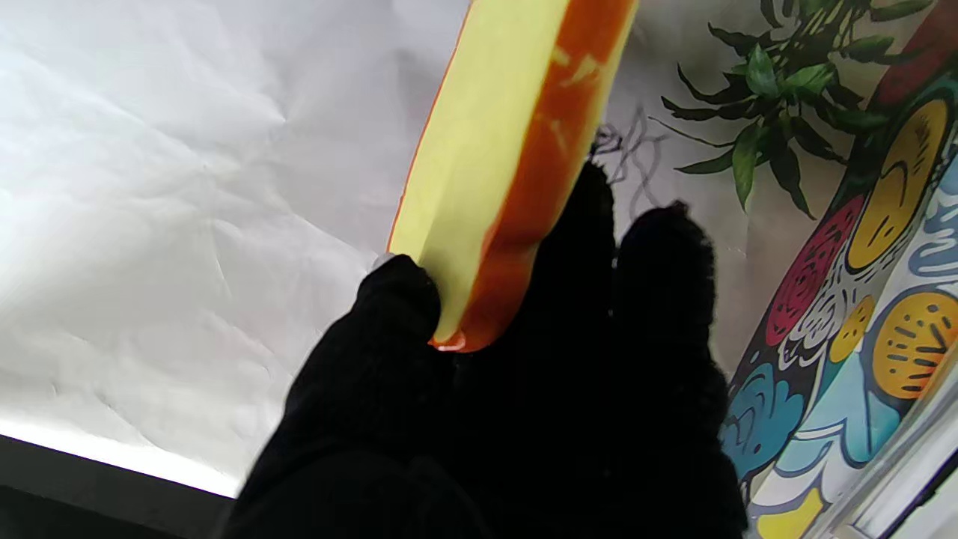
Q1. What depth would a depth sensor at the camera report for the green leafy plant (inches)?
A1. approximately 24.7 in

